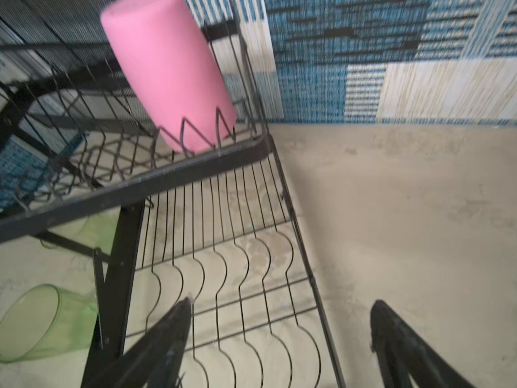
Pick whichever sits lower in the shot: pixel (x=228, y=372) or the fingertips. Pixel (x=228, y=372).
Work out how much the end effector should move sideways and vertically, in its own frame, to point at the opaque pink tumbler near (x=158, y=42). Left: 8.8 cm, then up: 10.7 cm.
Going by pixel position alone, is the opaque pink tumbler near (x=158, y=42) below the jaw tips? No.
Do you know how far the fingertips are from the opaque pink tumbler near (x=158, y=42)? 18.2 cm.
